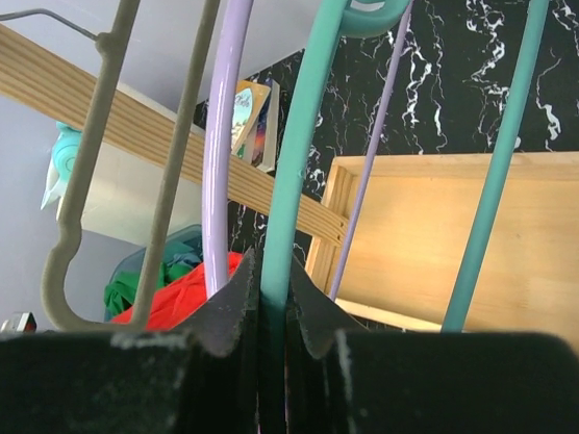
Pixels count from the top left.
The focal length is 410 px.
camera distance: pixel (64, 160) less than pixel (517, 10)? Yes or no?
Answer: No
If you measured from the camera, would pixel (302, 52) or pixel (394, 120) be closer?
Answer: Pixel (394, 120)
what depth is pixel (116, 178) at
(Unit: centimetres)
Answer: 74.3 centimeters
